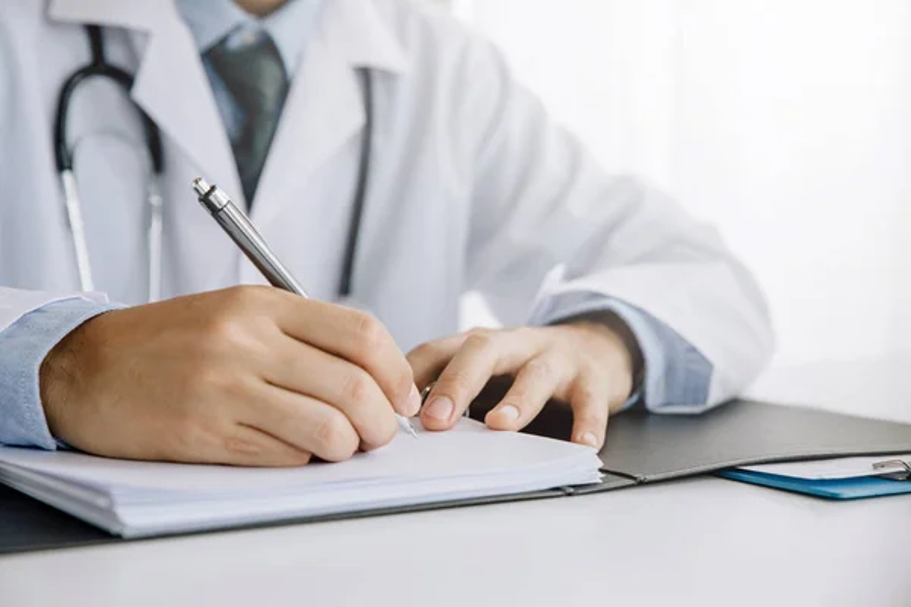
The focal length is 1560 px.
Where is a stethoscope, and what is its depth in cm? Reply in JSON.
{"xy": [157, 172], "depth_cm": 89.3}
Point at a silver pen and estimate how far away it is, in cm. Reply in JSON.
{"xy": [254, 248], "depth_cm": 60.5}
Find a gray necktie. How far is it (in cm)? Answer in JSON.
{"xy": [251, 97], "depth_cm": 93.7}
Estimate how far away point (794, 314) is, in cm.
121.3
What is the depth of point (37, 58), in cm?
87.5
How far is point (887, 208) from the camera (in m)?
1.158
